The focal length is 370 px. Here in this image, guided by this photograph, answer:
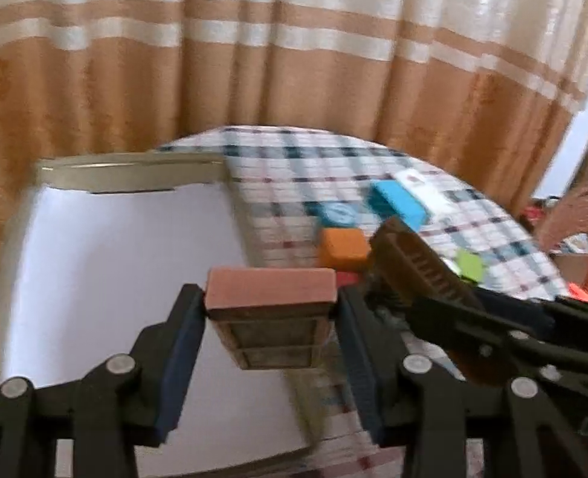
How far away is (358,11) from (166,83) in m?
0.30

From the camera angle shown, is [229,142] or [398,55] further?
[398,55]

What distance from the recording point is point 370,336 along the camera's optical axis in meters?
0.09

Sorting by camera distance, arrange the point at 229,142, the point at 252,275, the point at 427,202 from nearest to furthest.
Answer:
the point at 252,275 < the point at 427,202 < the point at 229,142

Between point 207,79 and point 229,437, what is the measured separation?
46.9 cm

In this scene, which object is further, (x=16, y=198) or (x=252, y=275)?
(x=16, y=198)

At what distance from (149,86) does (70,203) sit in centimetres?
25.6

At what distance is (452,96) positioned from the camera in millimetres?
661

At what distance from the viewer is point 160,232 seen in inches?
12.59

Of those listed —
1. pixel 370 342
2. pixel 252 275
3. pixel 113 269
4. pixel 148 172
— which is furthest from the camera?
pixel 148 172

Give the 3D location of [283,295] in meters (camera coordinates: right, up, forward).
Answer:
(-0.003, -0.017, 0.114)

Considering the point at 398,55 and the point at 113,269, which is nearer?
the point at 113,269

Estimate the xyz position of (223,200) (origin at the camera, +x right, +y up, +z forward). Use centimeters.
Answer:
(-7.1, 3.9, 36.8)

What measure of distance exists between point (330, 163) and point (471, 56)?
41.3 cm

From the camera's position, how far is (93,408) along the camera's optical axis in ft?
0.20

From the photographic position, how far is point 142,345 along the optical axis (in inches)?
3.39

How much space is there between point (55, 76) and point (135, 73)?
0.405 feet

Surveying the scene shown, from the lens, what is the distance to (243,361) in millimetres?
149

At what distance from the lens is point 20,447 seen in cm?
4.8

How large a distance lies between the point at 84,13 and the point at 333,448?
53.9 centimetres

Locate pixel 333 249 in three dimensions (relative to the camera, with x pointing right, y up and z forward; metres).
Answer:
(0.033, -0.009, 0.310)

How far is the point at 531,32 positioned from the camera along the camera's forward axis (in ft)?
1.84

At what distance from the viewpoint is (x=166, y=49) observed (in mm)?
437
